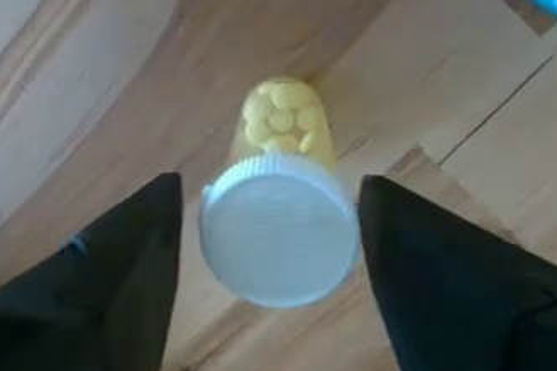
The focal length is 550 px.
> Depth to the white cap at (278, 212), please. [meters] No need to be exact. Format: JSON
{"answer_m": 0.09}
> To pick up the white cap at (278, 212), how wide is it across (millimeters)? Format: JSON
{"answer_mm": 25}
